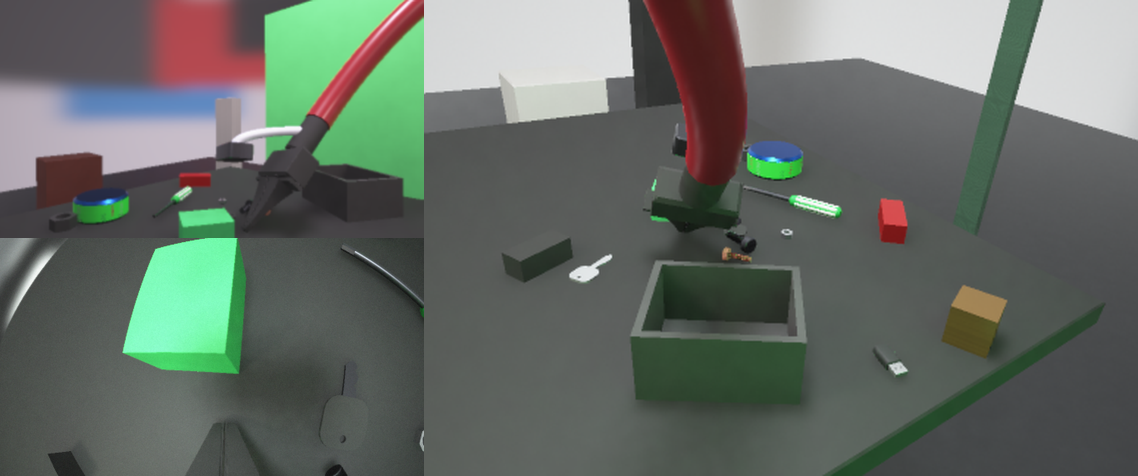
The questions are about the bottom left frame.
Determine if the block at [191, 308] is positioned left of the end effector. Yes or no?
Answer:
yes
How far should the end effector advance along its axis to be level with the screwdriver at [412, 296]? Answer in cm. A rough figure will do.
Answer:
3
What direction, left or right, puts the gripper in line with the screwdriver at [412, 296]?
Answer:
right
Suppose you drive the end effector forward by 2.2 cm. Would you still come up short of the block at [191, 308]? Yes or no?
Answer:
no
